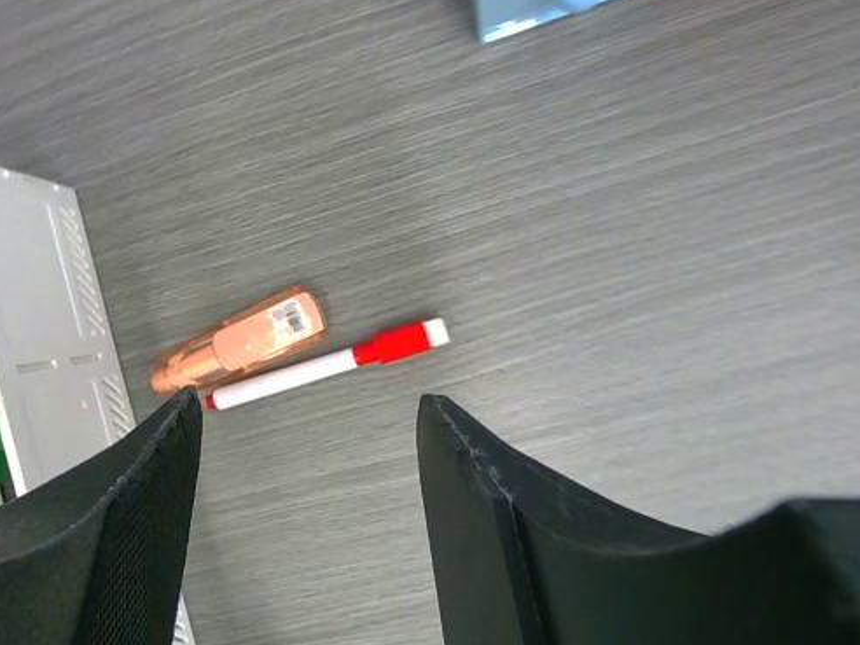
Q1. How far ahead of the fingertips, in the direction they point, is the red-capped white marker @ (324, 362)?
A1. 9.5 centimeters

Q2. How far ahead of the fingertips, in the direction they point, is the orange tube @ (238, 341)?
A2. 10.4 centimeters

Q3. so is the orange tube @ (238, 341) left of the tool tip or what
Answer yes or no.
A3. yes

